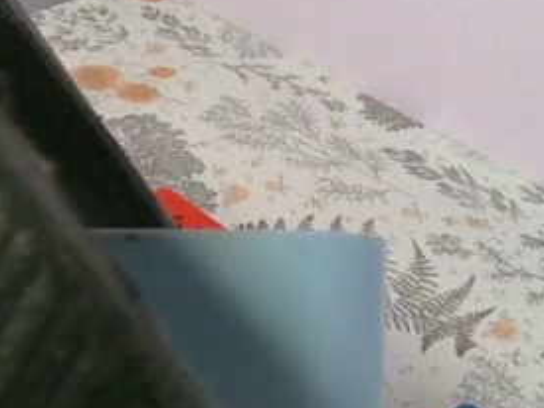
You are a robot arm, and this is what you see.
Tell me the distance from the viewpoint to point (50, 151). Measure in cm. Digits only.

8.5

What's the distance to point (372, 383) from the camera position, in cm? Digits only.

6.9

depth of point (208, 98)
Measure in cm. Digits only.

65.6

Find the depth of point (76, 127). Measure in cm. Digits only.

8.8

Point (107, 234) closer than 4.4cm to the lens?

no

